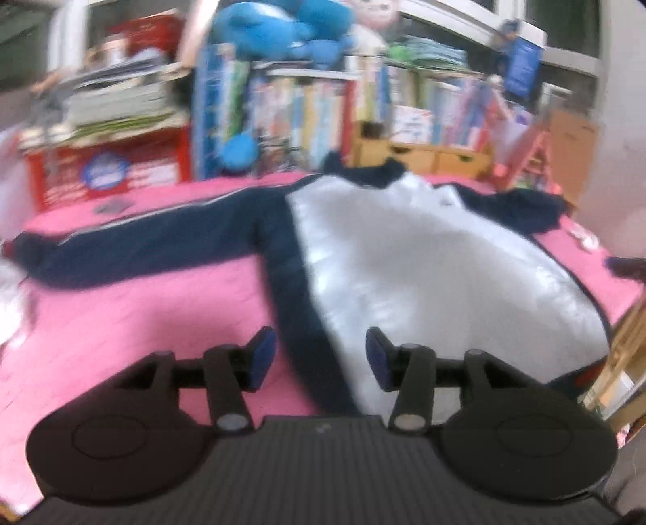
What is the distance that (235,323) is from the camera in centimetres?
26.1

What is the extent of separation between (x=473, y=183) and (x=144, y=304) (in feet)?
2.66

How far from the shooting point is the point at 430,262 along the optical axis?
324mm

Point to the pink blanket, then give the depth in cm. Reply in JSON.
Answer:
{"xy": [120, 323], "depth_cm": 23.6}

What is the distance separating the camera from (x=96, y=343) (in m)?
0.21

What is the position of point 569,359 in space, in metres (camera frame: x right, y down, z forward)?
(0.259, 0.104, 0.221)

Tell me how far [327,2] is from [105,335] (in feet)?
2.23

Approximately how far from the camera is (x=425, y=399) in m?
0.07

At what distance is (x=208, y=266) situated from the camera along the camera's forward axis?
328 mm

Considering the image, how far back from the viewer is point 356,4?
0.53m

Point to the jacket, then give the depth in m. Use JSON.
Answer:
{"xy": [424, 275], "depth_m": 0.306}

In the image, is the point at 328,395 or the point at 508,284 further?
the point at 508,284

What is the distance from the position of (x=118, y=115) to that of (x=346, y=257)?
1.434ft

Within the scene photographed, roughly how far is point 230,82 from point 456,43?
0.75 metres

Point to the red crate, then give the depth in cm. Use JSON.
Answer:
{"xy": [108, 170], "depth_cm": 45.2}

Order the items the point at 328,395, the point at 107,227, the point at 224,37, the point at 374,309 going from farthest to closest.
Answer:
the point at 224,37 > the point at 107,227 > the point at 374,309 > the point at 328,395

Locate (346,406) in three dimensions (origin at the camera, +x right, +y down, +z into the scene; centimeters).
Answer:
(1.7, 10.4, 19.6)

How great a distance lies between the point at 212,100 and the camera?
48.4cm

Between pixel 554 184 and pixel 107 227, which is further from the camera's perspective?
pixel 554 184

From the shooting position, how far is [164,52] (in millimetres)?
403
